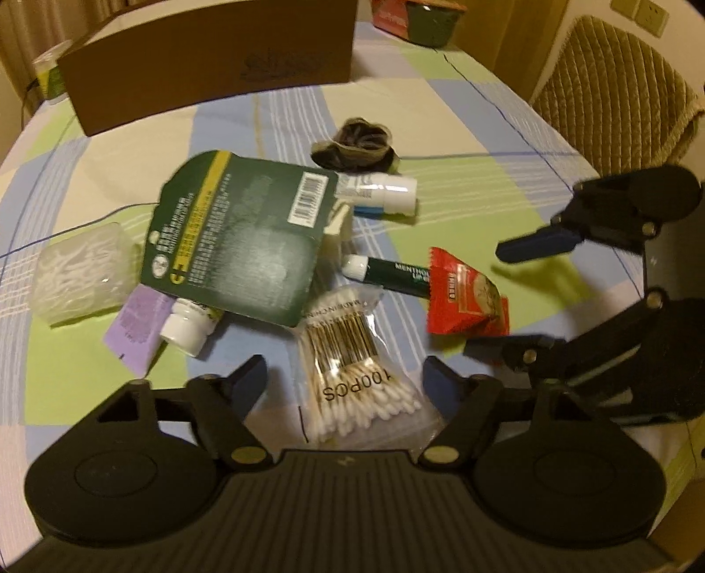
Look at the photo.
measured depth of the green card pack seen at 238,238:
167 mm
measured depth of the checked tablecloth seen at 463,132:
310 mm
measured depth of the packet seen at 467,300:
165 mm
measured depth of the brown cardboard box seen at 212,57:
268 mm
measured depth of the spot at pixel 297,12:
249 mm
